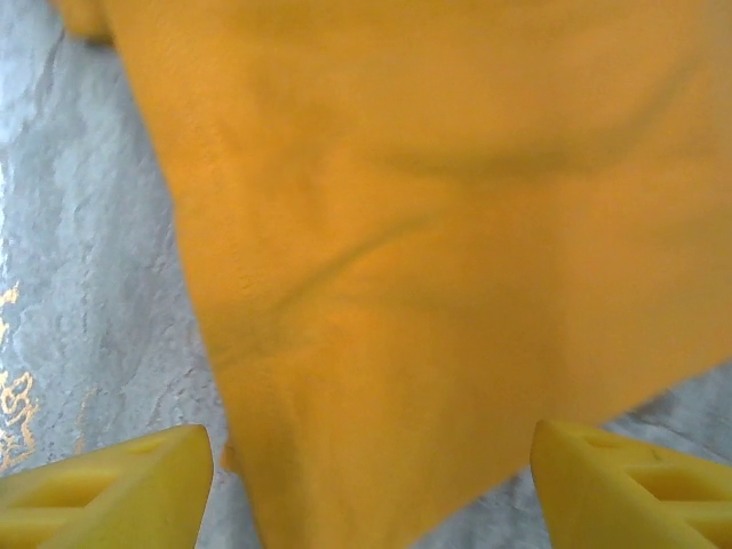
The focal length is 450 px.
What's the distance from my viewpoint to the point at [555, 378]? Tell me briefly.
Estimated at 198 mm.
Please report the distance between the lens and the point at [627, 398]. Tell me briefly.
209 mm.
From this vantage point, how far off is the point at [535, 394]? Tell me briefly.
Around 194 mm.
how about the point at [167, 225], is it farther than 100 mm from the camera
yes
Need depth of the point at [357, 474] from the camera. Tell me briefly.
Somewhere near 164 mm.
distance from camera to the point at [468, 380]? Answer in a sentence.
It's 182 mm away.
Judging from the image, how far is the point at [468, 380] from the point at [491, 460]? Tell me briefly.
approx 36 mm
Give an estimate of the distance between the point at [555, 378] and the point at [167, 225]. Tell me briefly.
Straight line: 171 mm.
